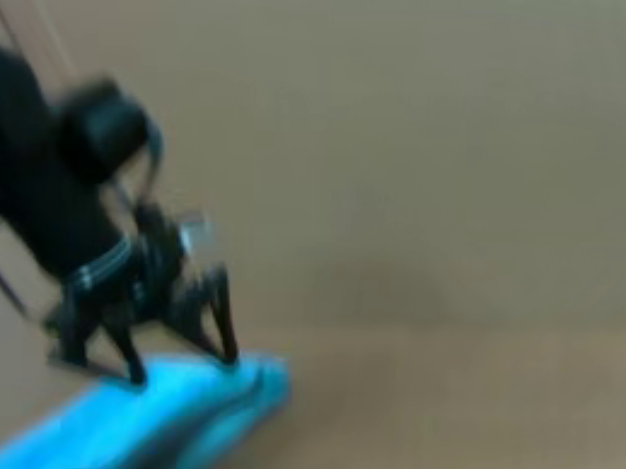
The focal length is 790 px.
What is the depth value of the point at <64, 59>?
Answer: 1093 millimeters
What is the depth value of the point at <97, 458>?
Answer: 756 millimeters
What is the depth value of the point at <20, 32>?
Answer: 1119 millimeters
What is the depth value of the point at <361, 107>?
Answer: 844 millimeters
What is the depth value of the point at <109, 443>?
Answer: 766 millimeters
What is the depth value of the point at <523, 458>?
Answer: 631 millimeters
